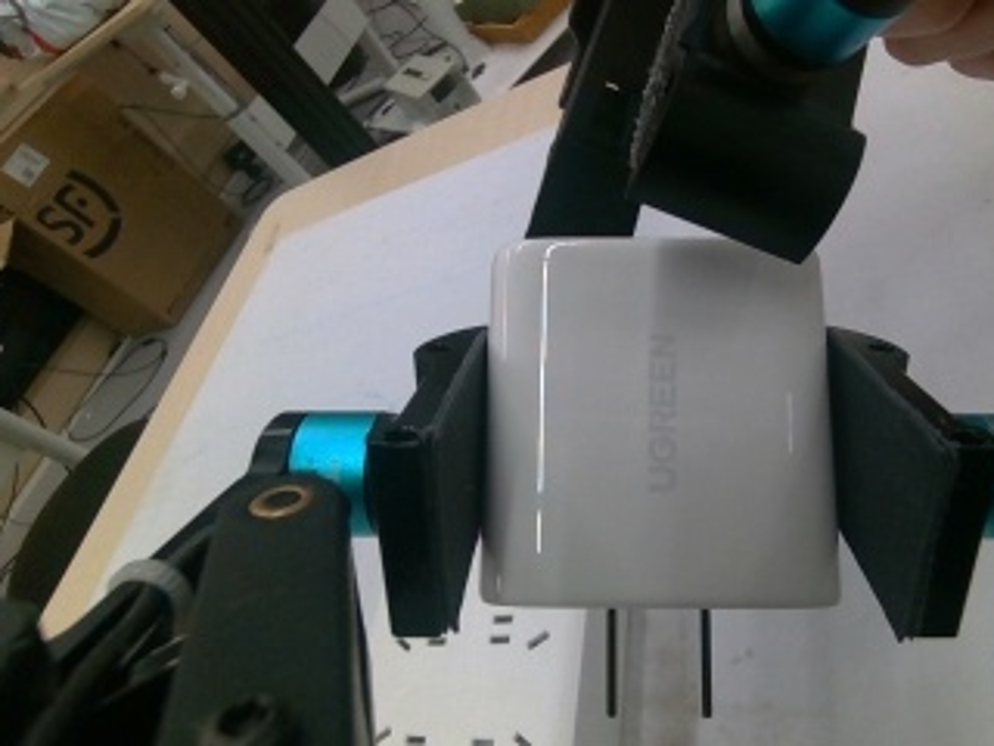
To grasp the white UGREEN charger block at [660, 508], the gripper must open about 4.7 centimeters.
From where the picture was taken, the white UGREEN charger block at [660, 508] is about 9.0 centimeters away.
